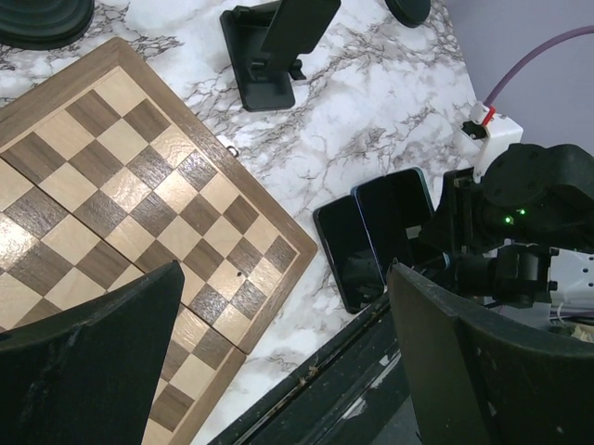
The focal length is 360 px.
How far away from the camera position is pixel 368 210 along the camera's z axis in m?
0.497

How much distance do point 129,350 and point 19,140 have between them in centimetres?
25.4

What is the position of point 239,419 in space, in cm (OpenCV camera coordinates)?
(-6.2, 20.1, 37.6)

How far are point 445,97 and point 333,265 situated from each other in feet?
1.328

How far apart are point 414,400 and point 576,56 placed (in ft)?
2.428

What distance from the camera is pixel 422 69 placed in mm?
619

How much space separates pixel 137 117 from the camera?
32.2 centimetres

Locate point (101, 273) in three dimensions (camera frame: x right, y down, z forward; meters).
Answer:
(-0.161, 0.038, 0.294)

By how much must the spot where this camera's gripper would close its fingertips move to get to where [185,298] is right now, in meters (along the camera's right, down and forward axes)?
(-0.098, 0.046, 0.181)

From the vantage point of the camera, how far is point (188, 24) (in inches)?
15.14

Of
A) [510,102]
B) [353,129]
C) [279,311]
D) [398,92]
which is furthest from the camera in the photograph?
[510,102]

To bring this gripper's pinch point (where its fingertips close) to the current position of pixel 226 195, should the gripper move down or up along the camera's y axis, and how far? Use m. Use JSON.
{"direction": "up", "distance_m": 0.051}

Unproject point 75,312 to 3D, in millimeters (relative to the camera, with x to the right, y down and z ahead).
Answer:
(-58, 22, 93)

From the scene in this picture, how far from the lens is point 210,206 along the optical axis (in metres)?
0.353

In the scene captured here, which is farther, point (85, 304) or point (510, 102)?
point (510, 102)

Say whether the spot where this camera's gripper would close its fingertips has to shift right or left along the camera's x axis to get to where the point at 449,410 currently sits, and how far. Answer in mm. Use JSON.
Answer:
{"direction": "right", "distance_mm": 43}

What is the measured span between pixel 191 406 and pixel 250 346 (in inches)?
2.92

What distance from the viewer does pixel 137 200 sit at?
315mm

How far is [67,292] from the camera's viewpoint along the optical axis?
279 mm

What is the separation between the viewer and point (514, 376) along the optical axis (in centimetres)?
6.2

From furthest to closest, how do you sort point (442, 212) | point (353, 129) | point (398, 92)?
point (398, 92) > point (353, 129) > point (442, 212)

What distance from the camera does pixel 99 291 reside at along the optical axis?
0.957 ft

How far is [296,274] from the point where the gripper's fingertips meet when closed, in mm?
255

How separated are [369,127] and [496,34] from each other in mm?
368

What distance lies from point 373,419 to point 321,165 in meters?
0.341

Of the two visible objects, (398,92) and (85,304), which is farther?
(398,92)

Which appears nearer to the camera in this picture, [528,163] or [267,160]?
[528,163]
